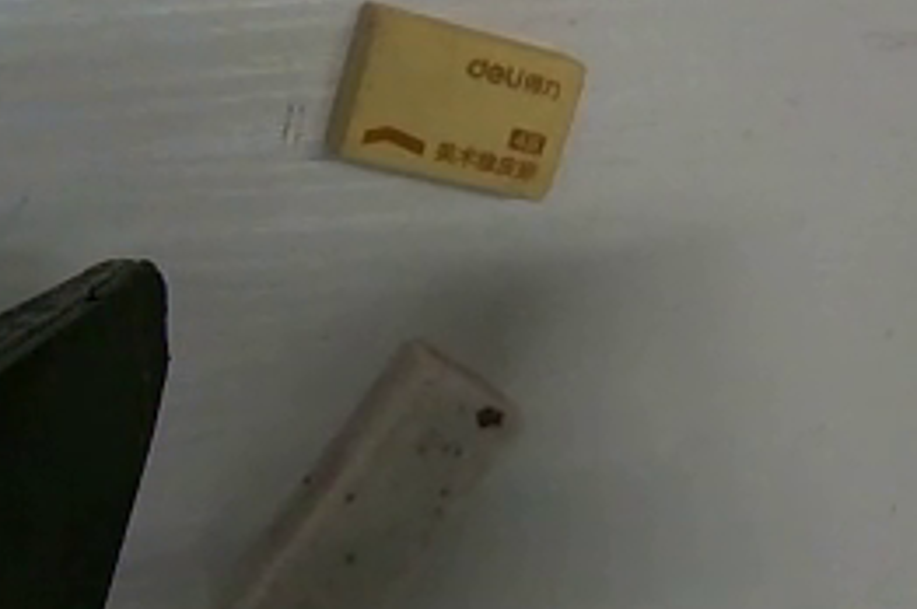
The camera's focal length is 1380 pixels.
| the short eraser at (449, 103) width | 22 millimeters. |
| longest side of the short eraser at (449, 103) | 34 millimeters. |
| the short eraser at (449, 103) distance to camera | 198 millimeters. |
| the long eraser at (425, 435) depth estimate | 209 millimeters. |
